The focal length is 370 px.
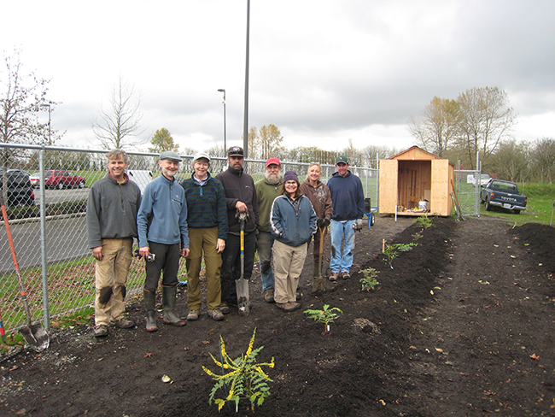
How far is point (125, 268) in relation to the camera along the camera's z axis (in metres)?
4.18

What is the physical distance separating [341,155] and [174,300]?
140 inches

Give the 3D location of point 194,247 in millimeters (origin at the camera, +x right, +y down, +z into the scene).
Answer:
(-1002, 468, 4496)

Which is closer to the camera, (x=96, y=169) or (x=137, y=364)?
(x=137, y=364)

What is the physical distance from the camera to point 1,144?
3.41m

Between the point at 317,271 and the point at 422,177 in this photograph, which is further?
the point at 422,177

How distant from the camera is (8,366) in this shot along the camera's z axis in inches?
134

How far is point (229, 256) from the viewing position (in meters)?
4.84

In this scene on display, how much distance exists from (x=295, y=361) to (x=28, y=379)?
2.31 metres

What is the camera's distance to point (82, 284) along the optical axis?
18.2 feet

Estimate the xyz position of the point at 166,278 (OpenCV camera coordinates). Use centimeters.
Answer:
(-130, 81, 436)

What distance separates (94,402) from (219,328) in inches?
62.4

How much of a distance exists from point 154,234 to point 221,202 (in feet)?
2.86

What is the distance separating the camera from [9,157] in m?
3.76

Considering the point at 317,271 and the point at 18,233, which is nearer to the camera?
the point at 18,233

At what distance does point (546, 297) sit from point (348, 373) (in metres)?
4.29

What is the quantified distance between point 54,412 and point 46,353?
1.05 meters

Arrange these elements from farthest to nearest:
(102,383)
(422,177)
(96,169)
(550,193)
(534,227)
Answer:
(550,193), (422,177), (534,227), (96,169), (102,383)

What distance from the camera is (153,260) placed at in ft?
13.6

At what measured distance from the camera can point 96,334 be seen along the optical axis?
395 centimetres

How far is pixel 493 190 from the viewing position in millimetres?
19797

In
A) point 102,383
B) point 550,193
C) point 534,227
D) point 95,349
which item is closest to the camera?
point 102,383

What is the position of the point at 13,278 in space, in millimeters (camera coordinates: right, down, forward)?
(-4325, 1139, 6113)
